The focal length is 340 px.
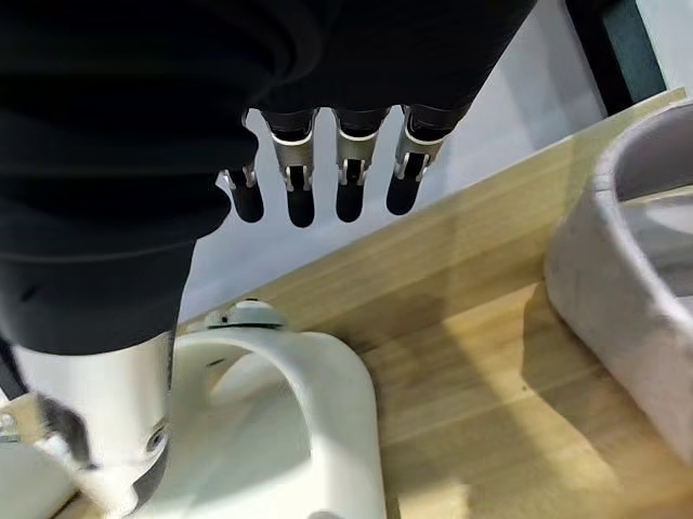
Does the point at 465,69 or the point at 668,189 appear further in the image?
the point at 668,189

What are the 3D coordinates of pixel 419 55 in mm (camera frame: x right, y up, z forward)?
(18, 45, 69)

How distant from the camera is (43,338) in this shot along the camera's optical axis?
0.069m

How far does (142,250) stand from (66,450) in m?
0.063

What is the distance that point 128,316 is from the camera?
73 mm

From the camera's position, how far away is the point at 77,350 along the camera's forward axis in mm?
73

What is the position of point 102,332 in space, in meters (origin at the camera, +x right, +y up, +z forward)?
(-0.048, -0.012, 0.073)

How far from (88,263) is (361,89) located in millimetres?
66

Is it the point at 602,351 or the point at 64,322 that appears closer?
the point at 64,322

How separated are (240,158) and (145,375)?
0.197 feet

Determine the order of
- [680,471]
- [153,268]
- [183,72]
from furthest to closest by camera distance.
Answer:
[680,471]
[153,268]
[183,72]

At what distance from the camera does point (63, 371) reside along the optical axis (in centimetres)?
7.5

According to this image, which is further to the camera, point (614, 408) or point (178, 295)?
point (614, 408)

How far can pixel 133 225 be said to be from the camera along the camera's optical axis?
0.191 feet

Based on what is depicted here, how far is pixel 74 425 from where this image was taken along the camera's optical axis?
0.275 ft

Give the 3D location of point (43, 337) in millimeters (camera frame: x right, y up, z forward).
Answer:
(-58, -13, 69)

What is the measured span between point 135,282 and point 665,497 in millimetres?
220

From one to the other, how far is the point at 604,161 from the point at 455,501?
0.173 m

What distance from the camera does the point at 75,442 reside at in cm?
8.7

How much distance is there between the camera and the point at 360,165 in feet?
0.494

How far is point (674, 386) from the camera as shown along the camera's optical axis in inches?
4.84

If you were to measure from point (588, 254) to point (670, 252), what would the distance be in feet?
0.240

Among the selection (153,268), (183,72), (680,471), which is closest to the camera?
(183,72)
